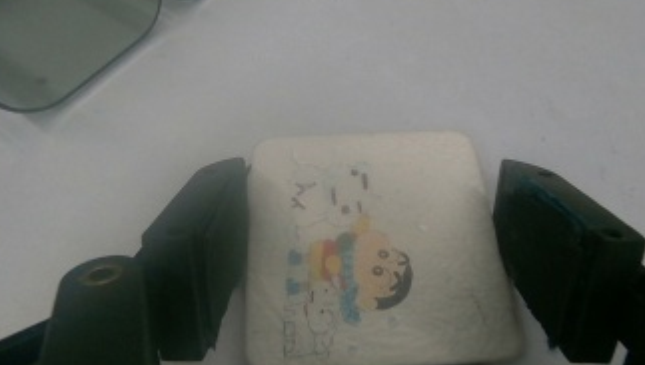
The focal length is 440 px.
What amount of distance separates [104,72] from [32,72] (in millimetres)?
22

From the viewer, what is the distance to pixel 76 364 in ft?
0.165

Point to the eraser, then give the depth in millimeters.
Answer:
[374,246], 87 millimeters

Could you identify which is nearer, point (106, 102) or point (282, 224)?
point (282, 224)

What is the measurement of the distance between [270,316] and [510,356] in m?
0.049

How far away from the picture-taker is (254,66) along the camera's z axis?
5.57 inches

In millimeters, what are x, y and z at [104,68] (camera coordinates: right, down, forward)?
(-71, -37, 143)

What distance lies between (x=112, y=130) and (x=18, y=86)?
0.037 meters

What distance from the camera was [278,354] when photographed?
0.264ft

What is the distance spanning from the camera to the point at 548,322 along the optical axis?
7.4cm

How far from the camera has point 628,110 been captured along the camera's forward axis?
0.128 meters

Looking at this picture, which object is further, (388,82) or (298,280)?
(388,82)

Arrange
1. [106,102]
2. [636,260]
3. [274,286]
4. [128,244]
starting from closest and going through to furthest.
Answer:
[636,260]
[274,286]
[128,244]
[106,102]

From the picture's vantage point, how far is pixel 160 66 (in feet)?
0.468

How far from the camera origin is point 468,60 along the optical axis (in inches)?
5.51

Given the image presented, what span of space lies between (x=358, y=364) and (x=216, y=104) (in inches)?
3.48

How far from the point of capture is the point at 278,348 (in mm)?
81

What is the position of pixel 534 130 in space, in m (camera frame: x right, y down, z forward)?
(0.062, -0.015, 0.126)
